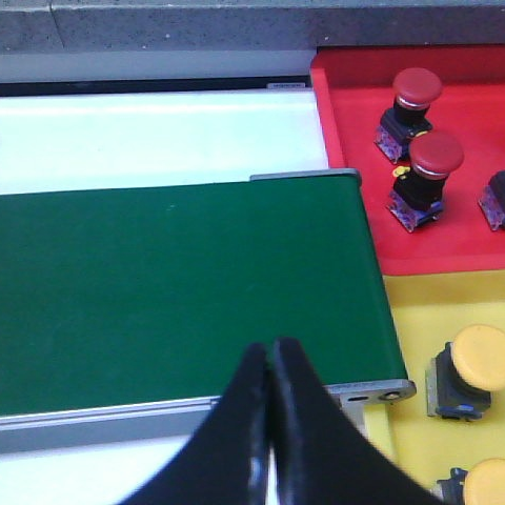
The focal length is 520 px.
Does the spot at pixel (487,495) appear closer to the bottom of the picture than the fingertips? yes
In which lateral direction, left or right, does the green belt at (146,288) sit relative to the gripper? left
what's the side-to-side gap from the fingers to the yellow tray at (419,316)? right by 106 mm
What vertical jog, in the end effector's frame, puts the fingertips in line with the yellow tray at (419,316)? down by 115 mm
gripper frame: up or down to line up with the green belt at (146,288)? down
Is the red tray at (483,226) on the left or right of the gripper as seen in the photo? right
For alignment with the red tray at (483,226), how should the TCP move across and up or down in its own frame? right by 170 mm, down by 68 mm
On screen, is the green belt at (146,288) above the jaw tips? yes
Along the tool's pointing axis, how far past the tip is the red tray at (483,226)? 305 mm
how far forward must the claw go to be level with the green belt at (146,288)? 184 mm
